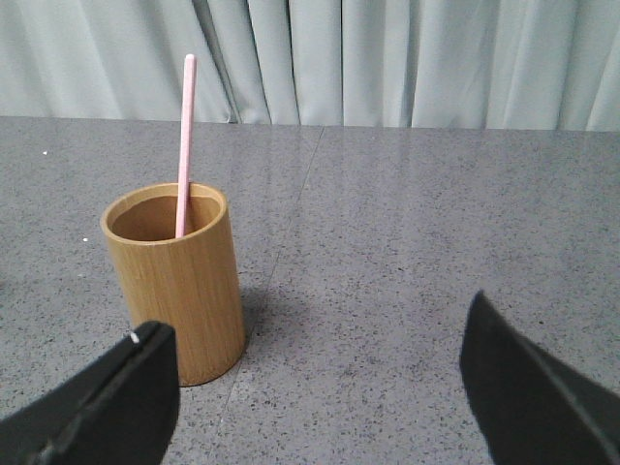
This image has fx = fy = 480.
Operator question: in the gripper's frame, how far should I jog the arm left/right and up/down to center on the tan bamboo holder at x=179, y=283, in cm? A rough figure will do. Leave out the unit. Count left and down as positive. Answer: [+9, +7]
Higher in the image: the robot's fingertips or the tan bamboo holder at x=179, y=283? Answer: the tan bamboo holder at x=179, y=283
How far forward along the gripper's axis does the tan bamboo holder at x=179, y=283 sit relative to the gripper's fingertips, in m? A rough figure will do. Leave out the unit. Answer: 0.17
